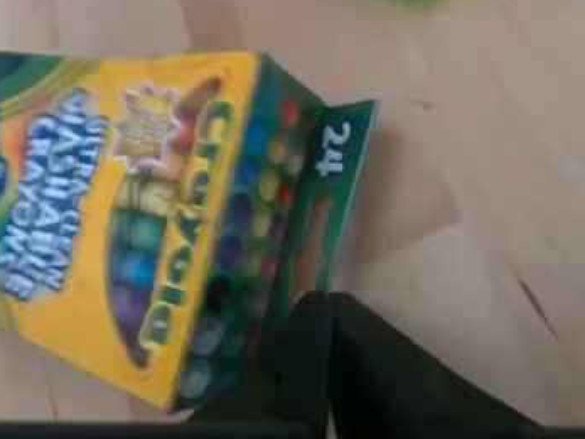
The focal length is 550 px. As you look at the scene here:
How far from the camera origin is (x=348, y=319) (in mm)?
91

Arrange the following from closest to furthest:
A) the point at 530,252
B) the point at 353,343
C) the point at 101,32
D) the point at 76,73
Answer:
the point at 353,343, the point at 530,252, the point at 76,73, the point at 101,32

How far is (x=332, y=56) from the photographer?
0.130m

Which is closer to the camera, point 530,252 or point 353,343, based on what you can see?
point 353,343

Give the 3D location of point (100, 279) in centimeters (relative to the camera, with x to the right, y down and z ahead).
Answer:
(-4.0, 1.2, 11.2)

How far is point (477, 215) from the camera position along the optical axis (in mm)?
107

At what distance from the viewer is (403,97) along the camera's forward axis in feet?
0.393

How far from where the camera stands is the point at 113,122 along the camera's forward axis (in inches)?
4.75

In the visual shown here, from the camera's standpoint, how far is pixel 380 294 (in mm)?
112

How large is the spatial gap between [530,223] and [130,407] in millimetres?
102

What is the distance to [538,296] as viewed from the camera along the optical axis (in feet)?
0.325

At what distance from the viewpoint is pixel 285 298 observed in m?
0.113

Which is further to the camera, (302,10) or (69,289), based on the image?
(302,10)

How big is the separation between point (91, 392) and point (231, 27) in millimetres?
104

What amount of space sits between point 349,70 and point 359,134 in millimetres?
23

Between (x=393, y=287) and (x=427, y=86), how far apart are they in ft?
0.143

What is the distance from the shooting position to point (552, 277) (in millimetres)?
99

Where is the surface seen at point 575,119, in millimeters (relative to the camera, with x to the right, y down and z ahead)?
(53, -19, 103)

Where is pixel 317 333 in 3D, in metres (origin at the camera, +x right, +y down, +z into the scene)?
(0.004, 0.018, 0.085)

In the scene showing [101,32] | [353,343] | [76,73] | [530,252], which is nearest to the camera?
[353,343]

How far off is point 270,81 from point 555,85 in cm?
5.5

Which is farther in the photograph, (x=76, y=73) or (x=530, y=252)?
(x=76, y=73)

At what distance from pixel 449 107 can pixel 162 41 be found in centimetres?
8.8
